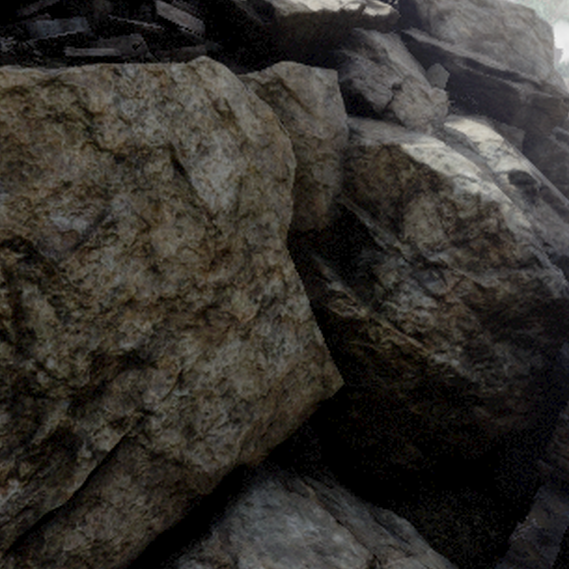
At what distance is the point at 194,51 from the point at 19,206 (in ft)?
17.3

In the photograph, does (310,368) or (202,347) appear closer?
(202,347)

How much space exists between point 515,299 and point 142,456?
7.49 metres

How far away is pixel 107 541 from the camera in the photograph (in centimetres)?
806

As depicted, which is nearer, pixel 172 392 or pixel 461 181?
pixel 172 392

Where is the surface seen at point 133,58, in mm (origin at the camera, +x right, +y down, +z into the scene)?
(-2396, -3773, 11177)

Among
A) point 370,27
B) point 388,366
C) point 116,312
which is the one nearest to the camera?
point 116,312

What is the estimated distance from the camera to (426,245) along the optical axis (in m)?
11.7

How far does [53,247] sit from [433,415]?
785 centimetres

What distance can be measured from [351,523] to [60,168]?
6.94m

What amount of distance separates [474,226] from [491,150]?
4515 mm

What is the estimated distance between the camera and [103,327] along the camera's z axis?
26.8ft

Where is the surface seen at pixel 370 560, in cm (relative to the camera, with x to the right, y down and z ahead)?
(136, 432, 896)

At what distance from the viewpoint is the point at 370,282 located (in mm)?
11490

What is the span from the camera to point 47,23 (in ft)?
36.7

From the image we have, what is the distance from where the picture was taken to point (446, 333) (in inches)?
446

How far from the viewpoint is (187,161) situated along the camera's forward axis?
9146mm

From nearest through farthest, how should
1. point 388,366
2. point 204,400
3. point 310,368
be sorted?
point 204,400, point 310,368, point 388,366

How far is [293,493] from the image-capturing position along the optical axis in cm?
990

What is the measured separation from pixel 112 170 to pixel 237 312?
2.59 m

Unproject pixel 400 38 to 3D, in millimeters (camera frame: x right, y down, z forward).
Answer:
(3845, -7850, 19413)

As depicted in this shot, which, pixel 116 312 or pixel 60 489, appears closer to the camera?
pixel 60 489

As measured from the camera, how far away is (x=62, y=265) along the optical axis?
7.88m
